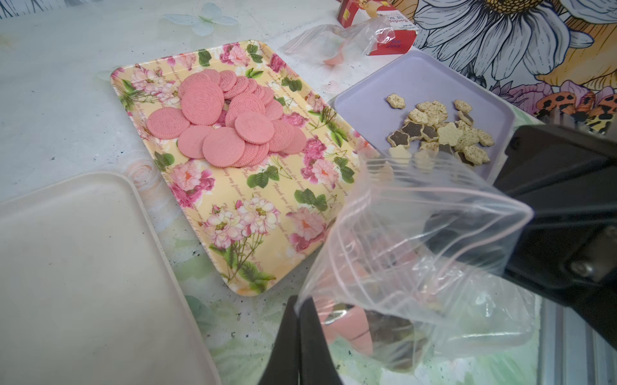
the spot at pixel 433,148 camera depth (cm) = 29.3
the spot at pixel 301,105 z distance from camera (cm) = 30.7
camera range gap the spot at pixel 414,133 over the spot at pixel 188,128 (cm) = 6.2
the spot at pixel 301,105 → the spot at pixel 136,366 length (cm) = 29.5
camera-to-spot at pixel 325,106 distance (cm) = 29.8
depth excess of the spot at pixel 402,29 over the spot at pixel 136,366 (cm) = 27.2
